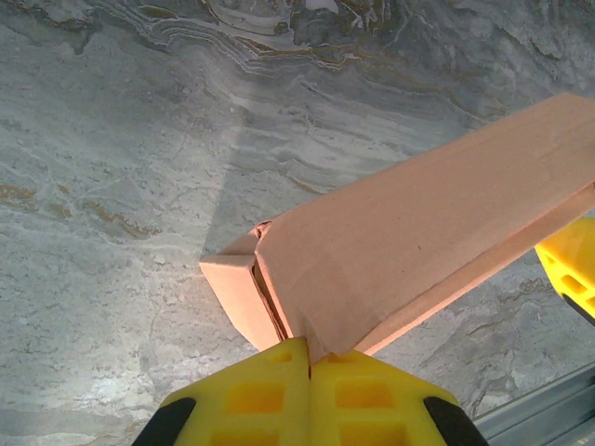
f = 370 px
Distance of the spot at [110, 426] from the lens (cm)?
17.1 centimetres

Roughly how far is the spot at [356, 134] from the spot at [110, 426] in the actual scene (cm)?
20.3 centimetres

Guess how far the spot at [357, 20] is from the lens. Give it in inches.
8.8 inches

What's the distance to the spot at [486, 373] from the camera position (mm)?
272 millimetres

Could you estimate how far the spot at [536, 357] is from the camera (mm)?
295 millimetres

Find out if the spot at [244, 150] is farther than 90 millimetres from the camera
yep

